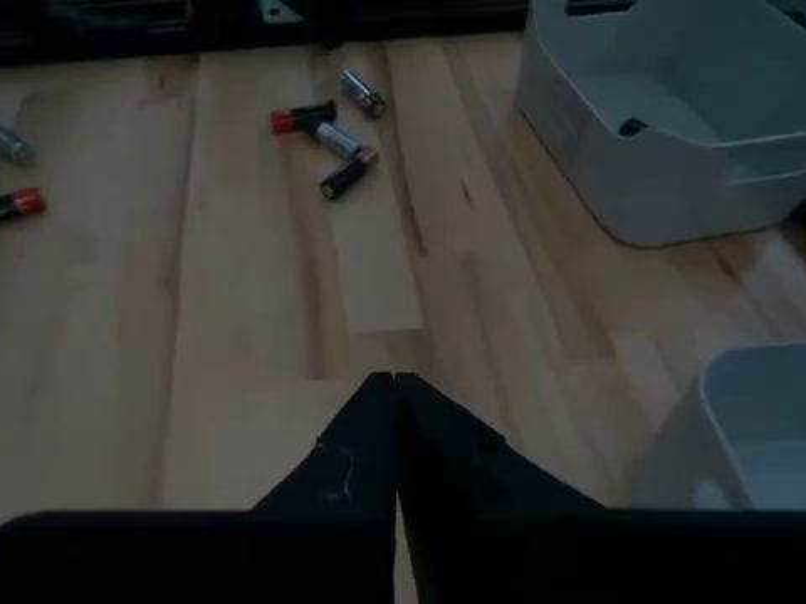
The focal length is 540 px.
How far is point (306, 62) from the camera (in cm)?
45.7
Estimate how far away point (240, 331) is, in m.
0.293
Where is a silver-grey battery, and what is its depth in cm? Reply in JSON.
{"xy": [5, 141], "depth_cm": 37.9}
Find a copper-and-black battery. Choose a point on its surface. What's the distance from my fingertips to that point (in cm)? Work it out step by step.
Where the fingertips would meet: pixel (393, 398), depth ≈ 10.9 cm
Copper-and-black battery: pixel (293, 119), depth ≈ 39.2 cm
Ahead = object depth − fingertip depth = 39.2 − 10.9 = 28.3 cm
Right of the fingertips ≈ -4.5 cm
Down from the fingertips ≈ -15.3 cm
Straight-line distance = √(ahead² + right² + down²) = √(28.3² + (-4.5)² + (-15.3)²) = 32.5 cm
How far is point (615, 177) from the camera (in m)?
0.307
